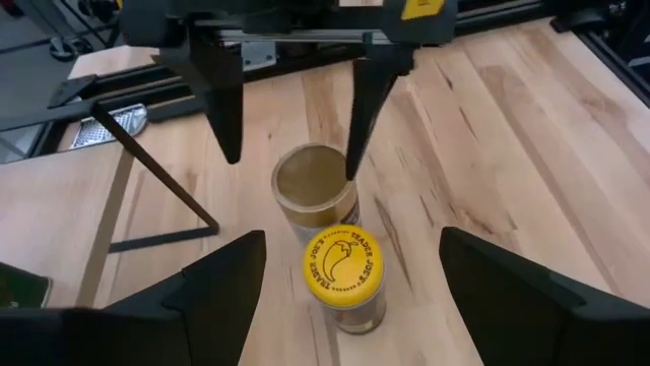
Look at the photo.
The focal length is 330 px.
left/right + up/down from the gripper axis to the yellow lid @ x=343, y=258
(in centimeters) 0.1 cm left and 5.1 cm down.
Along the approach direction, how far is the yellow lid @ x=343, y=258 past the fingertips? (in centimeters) Approx. 7.2 cm.
